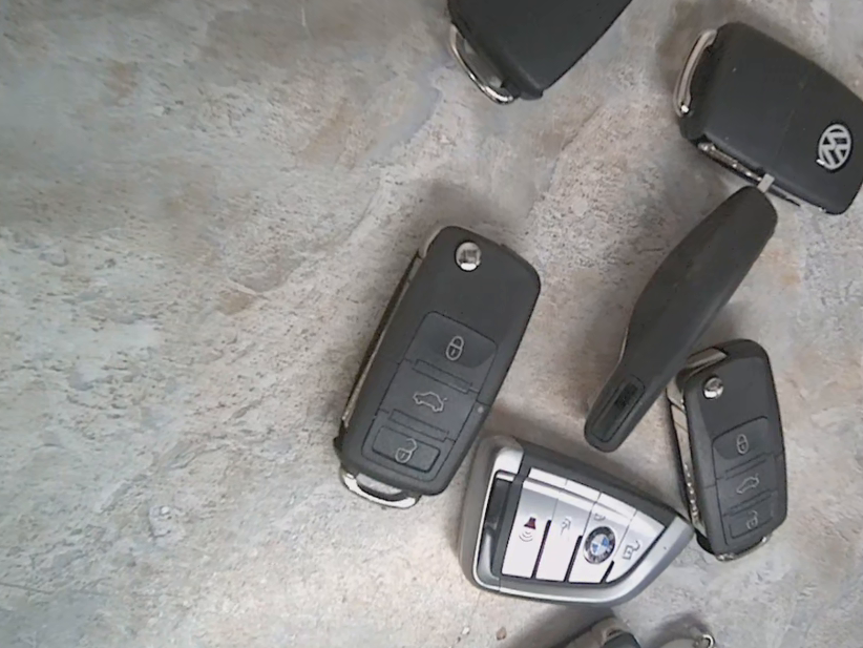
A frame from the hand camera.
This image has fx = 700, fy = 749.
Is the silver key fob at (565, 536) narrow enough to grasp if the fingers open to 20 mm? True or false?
False

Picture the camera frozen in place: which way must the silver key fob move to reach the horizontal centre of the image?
Left

